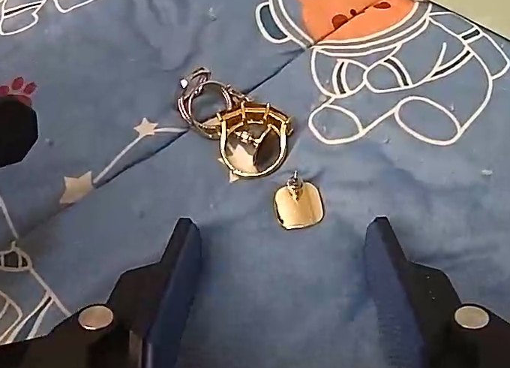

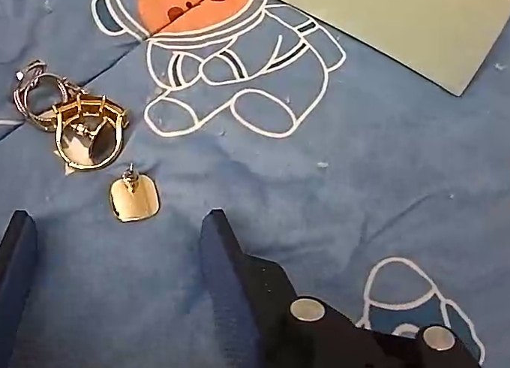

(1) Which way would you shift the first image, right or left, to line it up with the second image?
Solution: left
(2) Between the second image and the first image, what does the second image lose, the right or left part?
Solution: left
